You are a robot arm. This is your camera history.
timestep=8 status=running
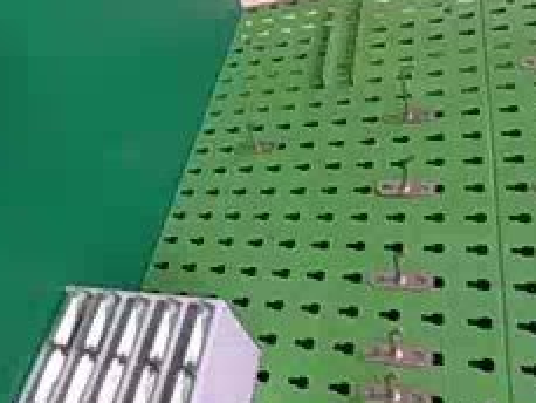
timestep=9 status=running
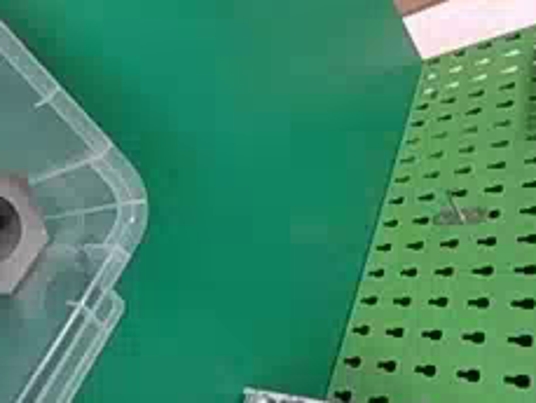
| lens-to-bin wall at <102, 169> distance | 315 mm |
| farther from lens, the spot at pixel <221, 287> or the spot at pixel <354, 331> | The spot at pixel <354, 331> |
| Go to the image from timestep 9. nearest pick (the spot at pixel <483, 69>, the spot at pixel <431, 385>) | The spot at pixel <431, 385> |
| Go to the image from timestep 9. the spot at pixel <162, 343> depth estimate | 504 mm |
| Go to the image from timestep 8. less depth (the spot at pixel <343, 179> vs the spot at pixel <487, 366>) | The spot at pixel <487, 366> |
